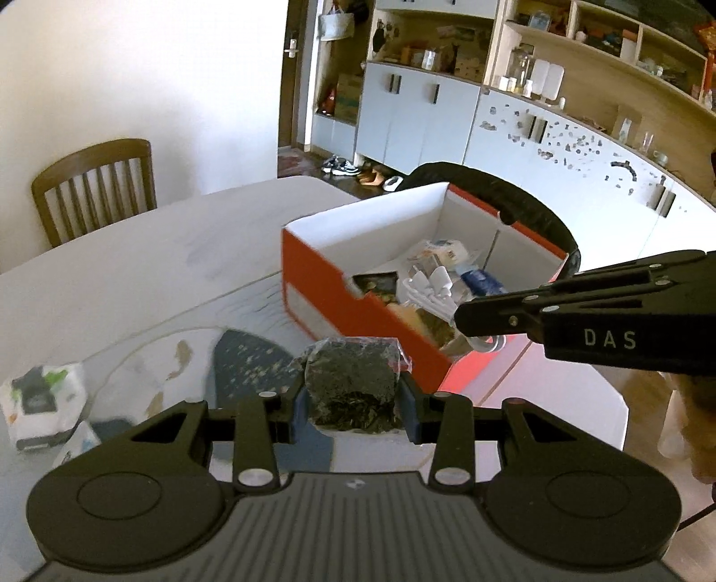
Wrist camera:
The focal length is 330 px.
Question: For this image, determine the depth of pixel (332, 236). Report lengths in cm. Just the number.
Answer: 36.6

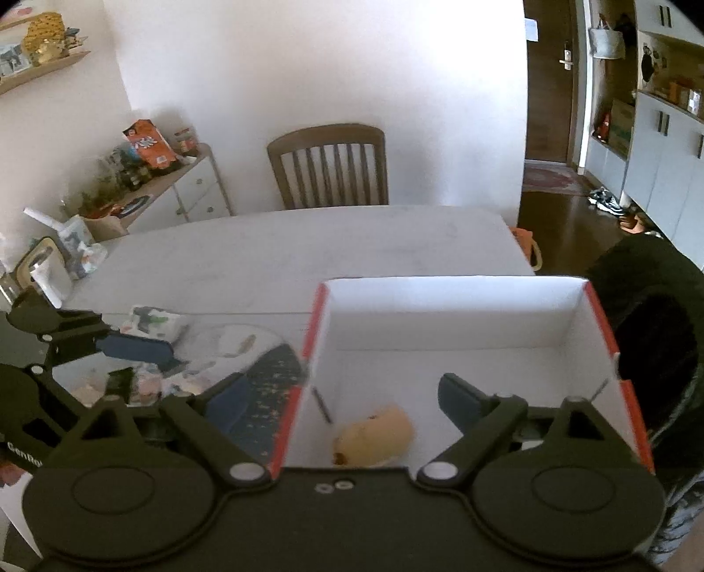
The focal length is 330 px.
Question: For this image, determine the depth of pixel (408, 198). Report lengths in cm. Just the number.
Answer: 128.7

